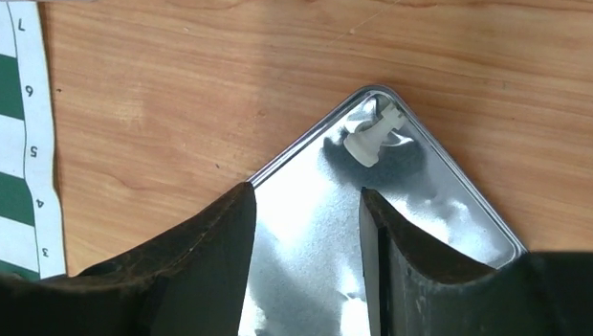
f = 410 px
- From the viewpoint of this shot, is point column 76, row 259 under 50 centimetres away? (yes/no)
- yes
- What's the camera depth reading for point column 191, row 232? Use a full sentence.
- The estimated depth of point column 191, row 232 from the camera is 10.3 centimetres.
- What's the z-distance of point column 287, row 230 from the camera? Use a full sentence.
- From the viewpoint of this photo, point column 287, row 230 is 22.1 centimetres away.
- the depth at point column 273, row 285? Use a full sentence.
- The camera sees point column 273, row 285 at a depth of 23.7 centimetres.
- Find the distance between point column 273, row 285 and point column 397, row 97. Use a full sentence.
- distance from point column 273, row 285 to point column 397, row 97 is roughly 12.8 centimetres
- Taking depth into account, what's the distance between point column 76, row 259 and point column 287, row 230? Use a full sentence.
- The Euclidean distance from point column 76, row 259 to point column 287, row 230 measures 15.4 centimetres.
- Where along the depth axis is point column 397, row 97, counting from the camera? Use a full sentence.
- From where the picture was taken, point column 397, row 97 is about 17.7 centimetres away.
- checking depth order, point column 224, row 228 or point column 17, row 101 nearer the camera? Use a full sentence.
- Between point column 224, row 228 and point column 17, row 101, the lens is nearest to point column 224, row 228.
